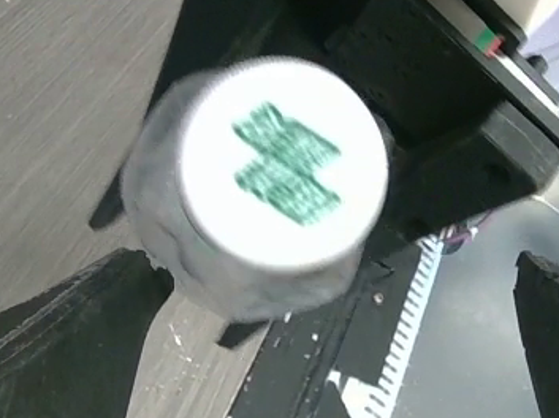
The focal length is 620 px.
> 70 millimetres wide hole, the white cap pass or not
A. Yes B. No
A
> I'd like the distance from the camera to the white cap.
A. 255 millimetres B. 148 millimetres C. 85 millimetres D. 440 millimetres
C
